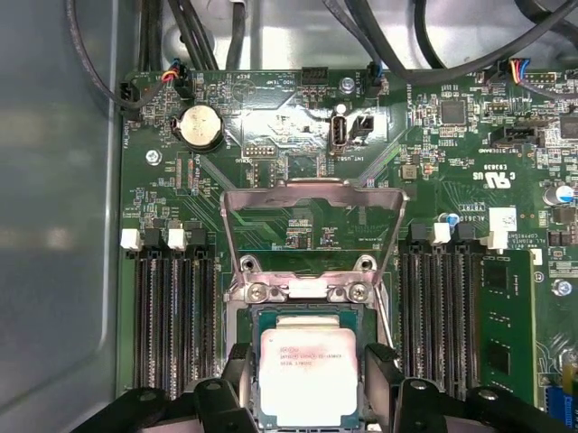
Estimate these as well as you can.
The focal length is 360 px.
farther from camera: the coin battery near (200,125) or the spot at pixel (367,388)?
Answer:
The farther one is the coin battery near (200,125).
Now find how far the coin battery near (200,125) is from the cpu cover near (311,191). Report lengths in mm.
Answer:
That's roughly 61 millimetres.
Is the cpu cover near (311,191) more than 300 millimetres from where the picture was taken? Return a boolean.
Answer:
false
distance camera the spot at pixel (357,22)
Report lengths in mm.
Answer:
About 133 millimetres.
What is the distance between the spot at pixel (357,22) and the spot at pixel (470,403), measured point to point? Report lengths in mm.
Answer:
Just about 133 millimetres.
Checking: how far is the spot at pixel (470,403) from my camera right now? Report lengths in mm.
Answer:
102 millimetres from the camera.
